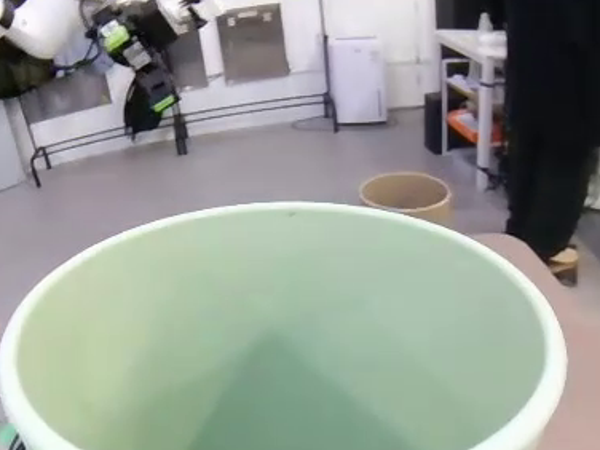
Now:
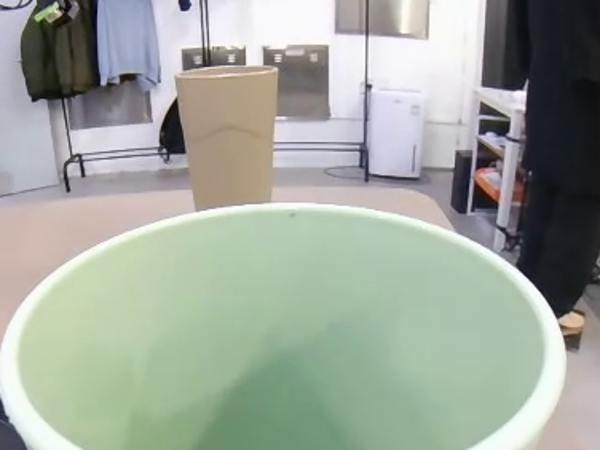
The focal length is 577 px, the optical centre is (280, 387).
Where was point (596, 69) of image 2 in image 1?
[577, 31]
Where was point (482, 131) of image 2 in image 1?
[450, 74]
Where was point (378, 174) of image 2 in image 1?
[347, 123]
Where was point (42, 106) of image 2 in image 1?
out of view
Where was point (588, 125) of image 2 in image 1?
[572, 82]
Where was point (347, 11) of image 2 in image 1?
out of view
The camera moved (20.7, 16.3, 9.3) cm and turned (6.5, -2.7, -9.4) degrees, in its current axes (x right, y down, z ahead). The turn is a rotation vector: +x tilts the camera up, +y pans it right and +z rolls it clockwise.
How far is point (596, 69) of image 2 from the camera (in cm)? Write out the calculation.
Same point in image 1: (577, 31)
Lens distortion: too large to triangulate
Depth by eye: about 132.7 cm
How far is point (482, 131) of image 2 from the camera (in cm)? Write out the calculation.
Same point in image 1: (450, 74)
Lens distortion: too large to triangulate
Depth by eye: about 275.9 cm
